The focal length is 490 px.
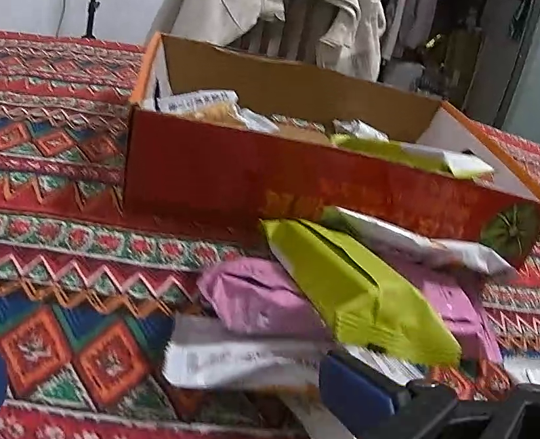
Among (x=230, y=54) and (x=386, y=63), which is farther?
(x=386, y=63)

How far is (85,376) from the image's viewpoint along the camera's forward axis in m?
0.189

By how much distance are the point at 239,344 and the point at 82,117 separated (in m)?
0.292

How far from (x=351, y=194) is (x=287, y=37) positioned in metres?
1.018

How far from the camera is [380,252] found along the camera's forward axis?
29.2 cm

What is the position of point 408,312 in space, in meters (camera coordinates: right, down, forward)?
(0.052, 0.033, 0.176)

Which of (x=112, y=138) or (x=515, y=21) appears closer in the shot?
(x=112, y=138)

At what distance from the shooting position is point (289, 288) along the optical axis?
0.704 ft

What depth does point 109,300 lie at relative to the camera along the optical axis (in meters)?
0.230

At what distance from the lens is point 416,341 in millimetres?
173

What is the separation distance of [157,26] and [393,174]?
1043 mm

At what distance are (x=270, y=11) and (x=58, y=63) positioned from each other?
76.3 centimetres

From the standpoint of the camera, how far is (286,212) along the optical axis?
0.313m

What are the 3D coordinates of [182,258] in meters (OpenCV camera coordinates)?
(-0.049, 0.022, 0.275)

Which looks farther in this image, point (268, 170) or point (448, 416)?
point (268, 170)

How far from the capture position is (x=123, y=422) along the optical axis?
0.176 m

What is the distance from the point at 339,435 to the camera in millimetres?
189

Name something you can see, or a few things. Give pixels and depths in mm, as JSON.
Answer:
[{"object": "green packet", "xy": [359, 296], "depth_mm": 175}]
